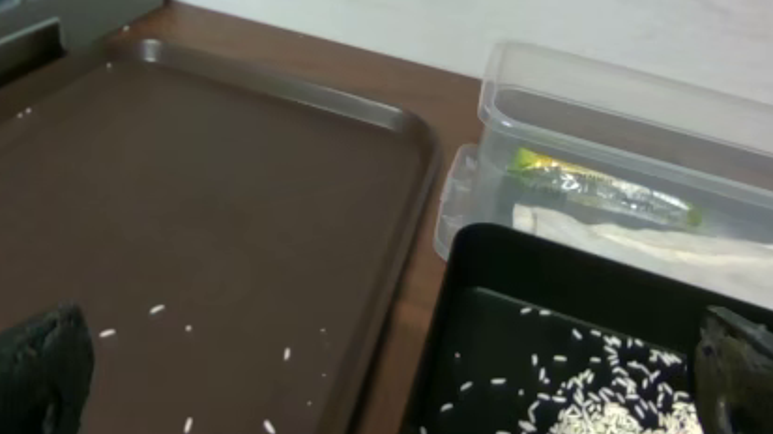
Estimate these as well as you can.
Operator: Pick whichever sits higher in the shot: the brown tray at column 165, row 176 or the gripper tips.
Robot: The brown tray at column 165, row 176.
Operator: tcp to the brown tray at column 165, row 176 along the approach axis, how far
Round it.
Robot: 27 centimeters.
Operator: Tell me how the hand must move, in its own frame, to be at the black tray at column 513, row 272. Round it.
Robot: 7 centimeters to the right; 14 centimeters down; 21 centimeters forward.
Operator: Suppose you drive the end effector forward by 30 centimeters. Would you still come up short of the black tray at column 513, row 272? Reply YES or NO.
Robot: NO.
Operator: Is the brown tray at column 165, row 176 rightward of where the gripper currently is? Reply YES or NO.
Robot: NO.
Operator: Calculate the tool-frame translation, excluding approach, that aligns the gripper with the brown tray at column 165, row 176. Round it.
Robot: 14 centimeters to the left; 11 centimeters down.
